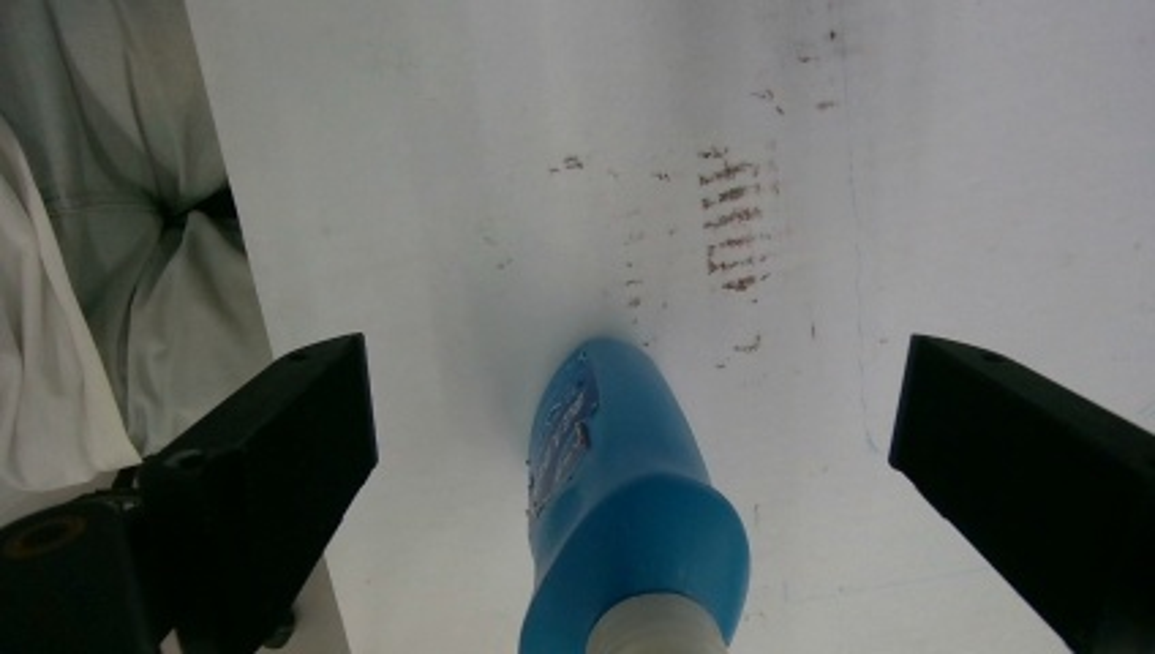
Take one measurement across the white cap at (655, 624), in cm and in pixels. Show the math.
True span: about 2.6 cm
Opposite edges: (597, 624), (715, 624)
Span in pixels = 715 - 597 = 118 px
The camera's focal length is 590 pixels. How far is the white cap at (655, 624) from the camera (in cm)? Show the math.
Distance from the camera = focal length * true span / span in pixels = 590 * 2.6 / 118 = 13.0 cm
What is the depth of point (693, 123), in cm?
28.4
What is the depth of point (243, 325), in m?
0.43
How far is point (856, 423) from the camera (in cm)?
31.9
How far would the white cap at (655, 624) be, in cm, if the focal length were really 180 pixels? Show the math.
Distance from the camera = focal length * true span / span in pixels = 180 * 2.6 / 118 = 4.0 cm
